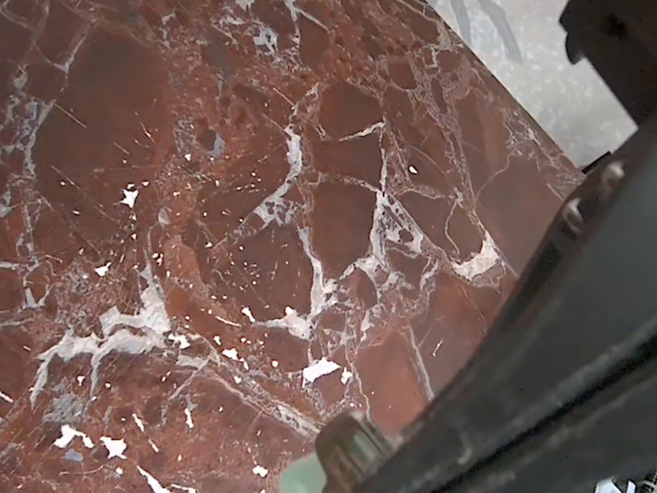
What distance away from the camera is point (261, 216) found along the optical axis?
455mm

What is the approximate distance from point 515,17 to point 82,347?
0.562m

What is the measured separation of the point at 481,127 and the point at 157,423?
1.362ft

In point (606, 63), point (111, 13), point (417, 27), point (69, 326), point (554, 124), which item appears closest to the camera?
point (606, 63)

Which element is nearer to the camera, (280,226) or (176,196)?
(176,196)

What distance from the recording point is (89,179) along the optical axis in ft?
1.333

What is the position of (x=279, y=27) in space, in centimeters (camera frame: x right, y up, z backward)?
(-3.8, 17.2, -54.4)

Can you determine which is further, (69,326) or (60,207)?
(60,207)

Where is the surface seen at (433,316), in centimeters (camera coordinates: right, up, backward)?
(8.4, -5.1, -49.5)

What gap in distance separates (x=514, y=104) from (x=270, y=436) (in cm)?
44.8

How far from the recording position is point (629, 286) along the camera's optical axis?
0.259 feet

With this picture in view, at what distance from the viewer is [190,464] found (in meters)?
0.364

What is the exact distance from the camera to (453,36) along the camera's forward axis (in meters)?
0.669

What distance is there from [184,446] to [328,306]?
0.133m

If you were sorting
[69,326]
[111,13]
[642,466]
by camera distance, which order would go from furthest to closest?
[111,13] → [69,326] → [642,466]

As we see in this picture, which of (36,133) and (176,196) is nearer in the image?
(36,133)

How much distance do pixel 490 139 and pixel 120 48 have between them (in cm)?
35.1

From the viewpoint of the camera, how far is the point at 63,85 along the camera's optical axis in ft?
1.390

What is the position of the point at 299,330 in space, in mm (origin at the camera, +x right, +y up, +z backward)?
(-17, -53, -433)

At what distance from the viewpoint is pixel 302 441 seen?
1.315 feet

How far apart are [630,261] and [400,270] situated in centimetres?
42.0

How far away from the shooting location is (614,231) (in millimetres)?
80

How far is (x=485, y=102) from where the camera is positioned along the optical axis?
64.8 centimetres
